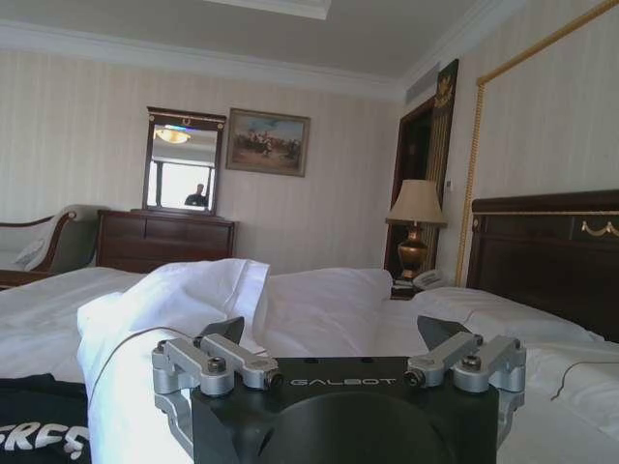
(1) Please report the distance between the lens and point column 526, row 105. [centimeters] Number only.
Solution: 192.2
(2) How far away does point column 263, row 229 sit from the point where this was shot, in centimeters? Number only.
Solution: 372.7
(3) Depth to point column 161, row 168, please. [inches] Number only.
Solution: 139.5
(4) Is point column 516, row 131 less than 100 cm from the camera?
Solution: No
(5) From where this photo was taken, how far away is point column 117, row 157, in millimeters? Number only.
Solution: 3510
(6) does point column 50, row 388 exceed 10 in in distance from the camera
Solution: Yes
